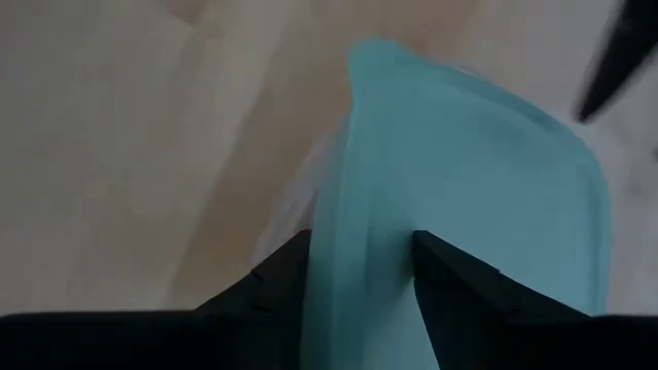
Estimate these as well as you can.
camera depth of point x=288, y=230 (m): 0.189
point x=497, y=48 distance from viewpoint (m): 0.244
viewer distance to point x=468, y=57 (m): 0.234
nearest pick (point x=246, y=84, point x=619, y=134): point x=246, y=84
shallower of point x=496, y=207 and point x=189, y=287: point x=496, y=207
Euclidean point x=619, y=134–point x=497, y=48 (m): 0.145
